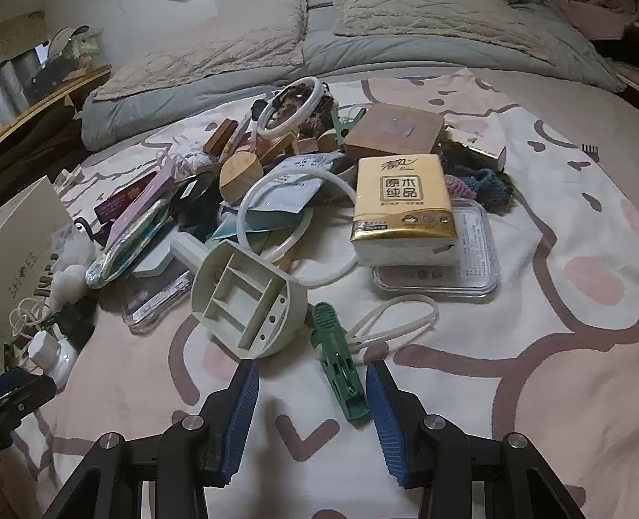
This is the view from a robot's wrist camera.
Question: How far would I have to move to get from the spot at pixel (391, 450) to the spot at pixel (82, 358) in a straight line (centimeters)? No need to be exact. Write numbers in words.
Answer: twenty-three centimetres

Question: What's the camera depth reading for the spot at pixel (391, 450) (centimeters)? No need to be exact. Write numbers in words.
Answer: seven centimetres

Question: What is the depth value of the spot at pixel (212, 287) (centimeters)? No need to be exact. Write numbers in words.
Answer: sixteen centimetres

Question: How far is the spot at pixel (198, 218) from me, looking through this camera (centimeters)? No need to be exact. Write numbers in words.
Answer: twenty-one centimetres

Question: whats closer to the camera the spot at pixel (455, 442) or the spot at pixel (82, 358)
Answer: the spot at pixel (455, 442)

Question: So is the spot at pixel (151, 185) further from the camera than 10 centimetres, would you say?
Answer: yes

